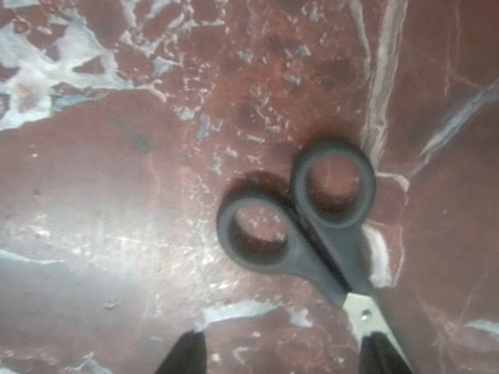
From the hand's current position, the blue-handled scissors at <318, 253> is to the right.
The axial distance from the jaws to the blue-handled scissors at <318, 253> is 0.05 m.
